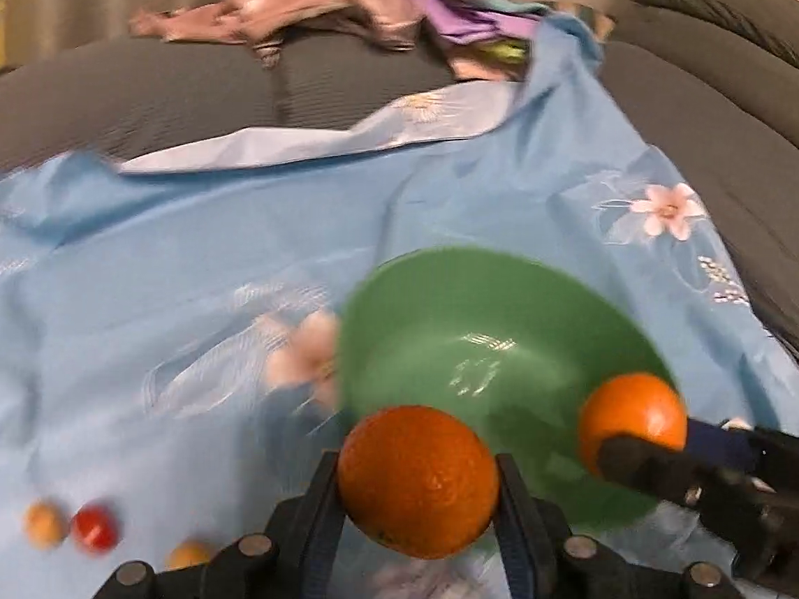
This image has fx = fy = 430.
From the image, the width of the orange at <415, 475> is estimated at 4.0 cm.
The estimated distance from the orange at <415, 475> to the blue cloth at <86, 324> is 32.6 cm.
